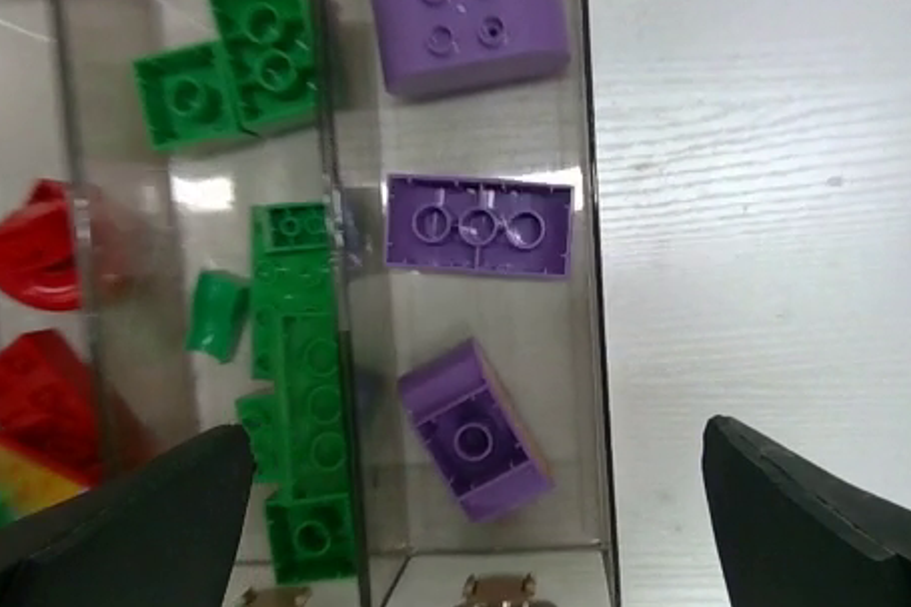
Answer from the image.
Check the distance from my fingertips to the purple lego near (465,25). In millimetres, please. 149
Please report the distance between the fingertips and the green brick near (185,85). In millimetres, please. 190
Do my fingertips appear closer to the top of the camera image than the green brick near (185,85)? no
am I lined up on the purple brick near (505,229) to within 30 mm no
